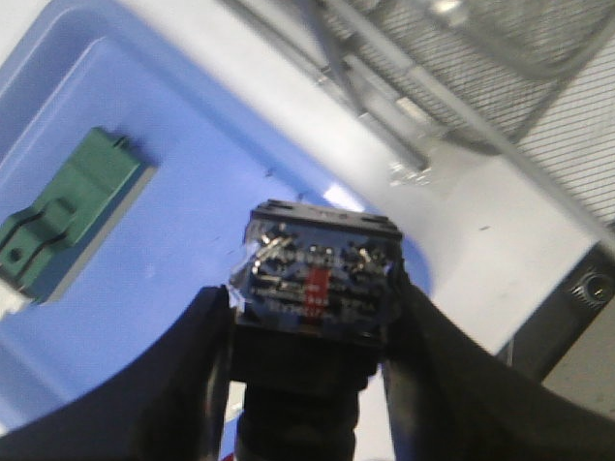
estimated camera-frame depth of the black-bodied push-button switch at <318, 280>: 11 cm
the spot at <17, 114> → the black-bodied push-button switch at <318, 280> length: 32 cm
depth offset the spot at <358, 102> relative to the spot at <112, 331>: -5 cm
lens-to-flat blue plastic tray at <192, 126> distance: 34 cm
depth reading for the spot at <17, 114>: 34 cm
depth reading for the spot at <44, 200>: 32 cm
